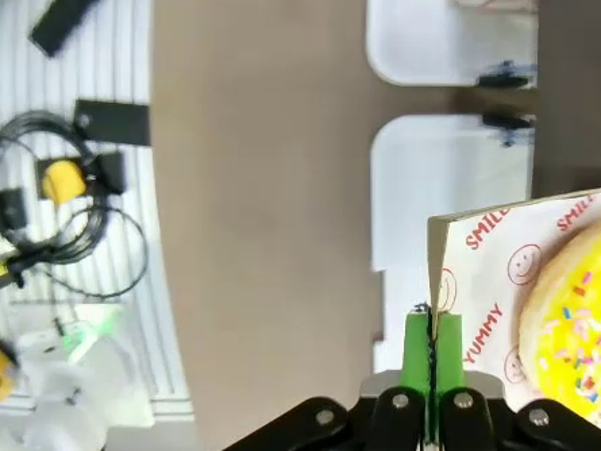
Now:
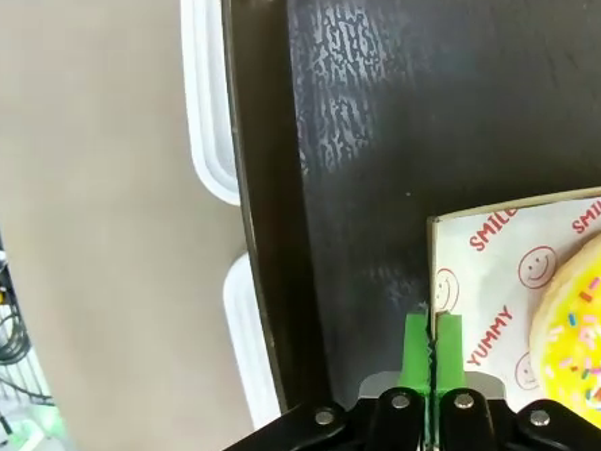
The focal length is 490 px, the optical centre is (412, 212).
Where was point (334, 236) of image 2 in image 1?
[558, 50]
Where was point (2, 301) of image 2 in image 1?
[83, 193]
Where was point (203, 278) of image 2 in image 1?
[346, 141]
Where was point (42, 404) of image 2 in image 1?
[98, 303]
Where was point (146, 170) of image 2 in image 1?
[313, 54]
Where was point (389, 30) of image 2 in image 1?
out of view
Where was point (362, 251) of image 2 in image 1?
[569, 60]
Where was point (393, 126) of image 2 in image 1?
[583, 7]
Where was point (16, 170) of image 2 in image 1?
[181, 44]
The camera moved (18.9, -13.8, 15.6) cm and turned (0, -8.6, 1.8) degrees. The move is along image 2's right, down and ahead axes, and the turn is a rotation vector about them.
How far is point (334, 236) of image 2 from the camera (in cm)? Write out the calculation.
In image 1: (558, 50)
Lens distortion: too large to triangulate
Depth by eye ≈ 17.7 cm
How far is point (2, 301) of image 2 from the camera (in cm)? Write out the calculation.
In image 1: (83, 193)
Lens distortion: too large to triangulate
Depth by eye ≈ 49.8 cm
